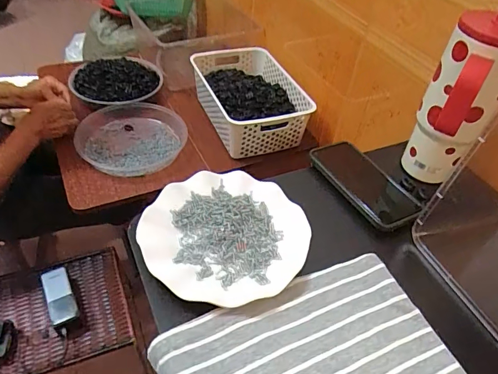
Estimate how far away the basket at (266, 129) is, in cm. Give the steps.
Edge pixels: (200, 103), (315, 103)
Physical size ≈ 27.9 cm
Size in pixels = 315 - 200 = 115 px
Focal length ≈ 390 px
Distance from the camera = focal length * physical size / size in pixels = 390 * 27.9 / 115 = 94.6 cm
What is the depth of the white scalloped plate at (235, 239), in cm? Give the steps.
Edge pixels: (135, 236), (312, 236)
Physical size ≈ 20.1 cm
Size in pixels = 312 - 135 = 177 px
Distance from the camera = focal length * physical size / size in pixels = 390 * 20.1 / 177 = 44.3 cm
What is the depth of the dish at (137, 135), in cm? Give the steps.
Edge pixels: (74, 146), (188, 133)
Physical size ≈ 25.5 cm
Size in pixels = sqrt((188 - 74)^2 + (146 - 133)^2) = 115 px
Distance from the camera = focal length * physical size / size in pixels = 390 * 25.5 / 115 = 86.5 cm
